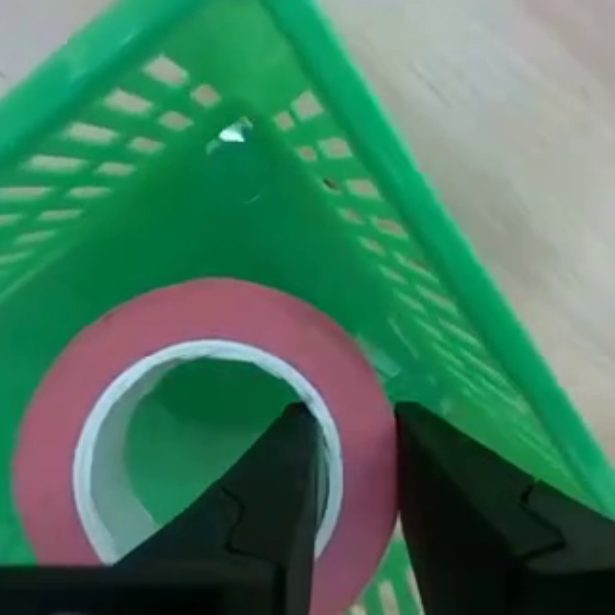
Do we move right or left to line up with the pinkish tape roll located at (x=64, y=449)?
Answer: The pinkish tape roll located at (x=64, y=449) lies to the gripper's left.
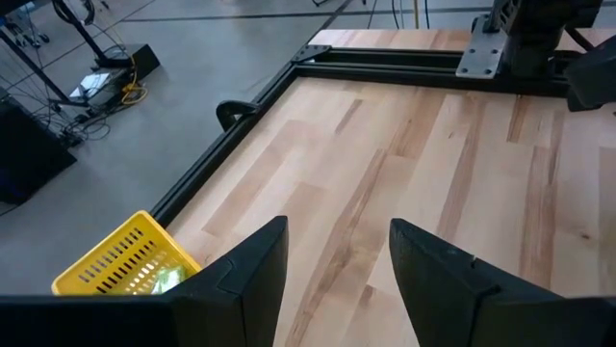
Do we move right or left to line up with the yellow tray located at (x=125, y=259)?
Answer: The yellow tray located at (x=125, y=259) lies to the gripper's left.
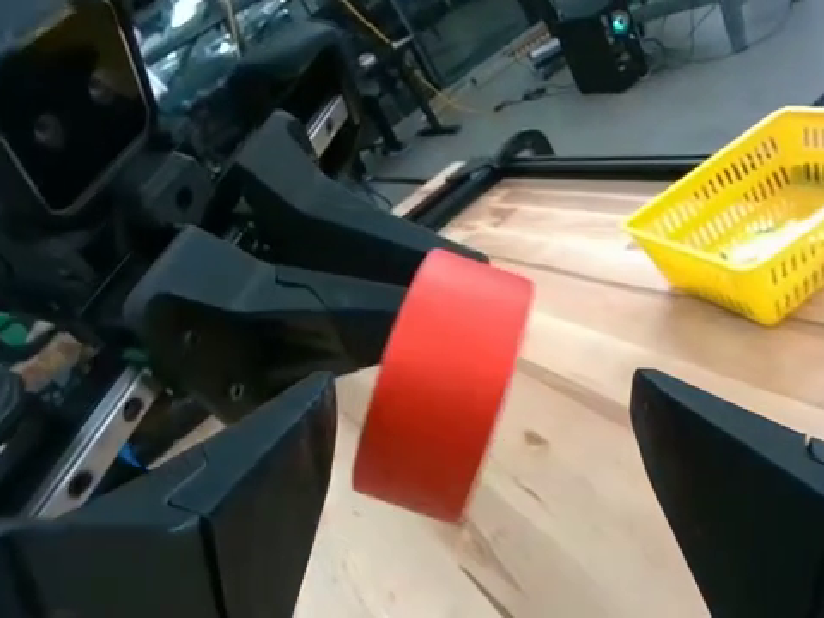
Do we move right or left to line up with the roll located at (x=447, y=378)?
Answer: The roll located at (x=447, y=378) lies to the gripper's left.
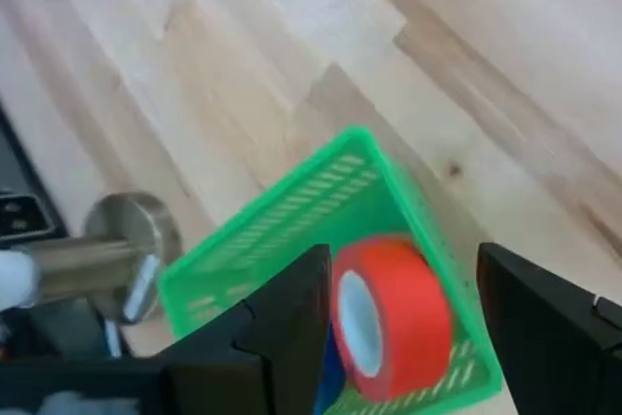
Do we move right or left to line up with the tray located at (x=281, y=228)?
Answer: The tray located at (x=281, y=228) lies to the gripper's left.
